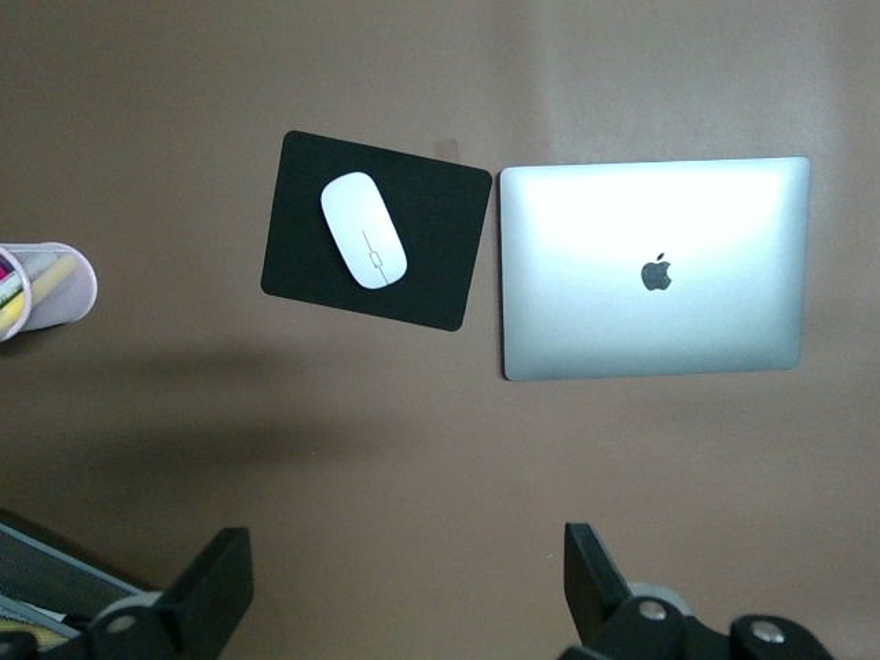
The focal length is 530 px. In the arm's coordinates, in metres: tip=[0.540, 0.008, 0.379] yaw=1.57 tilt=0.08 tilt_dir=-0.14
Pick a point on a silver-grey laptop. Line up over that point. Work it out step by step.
Silver-grey laptop: pixel (646, 268)
Where the gripper would land: (438, 335)
Offset right in the picture ≈ 0.208 m
Offset up in the picture ≈ 0.062 m
Picture right, in the arm's axes = (cos(yaw), sin(yaw)) = (cos(1.57), sin(1.57)) = (0.001, 1.000)
Picture up, in the arm's axes = (-sin(yaw), cos(yaw)) = (-1.000, 0.001)
Move = offset right × picture right + offset up × picture up = 0.208 × (0.001, 1.000) + 0.062 × (-1.000, 0.001) = (-0.062, 0.208) m
Target = tip + move = (0.540, 0.008) + (-0.062, 0.208) = (0.478, 0.216) m
Length of the move = √((-0.062)² + 0.208²) = 0.217 m
Lined up before the move (within 0.02 m)? 0.217 ≥ 0.02, so no
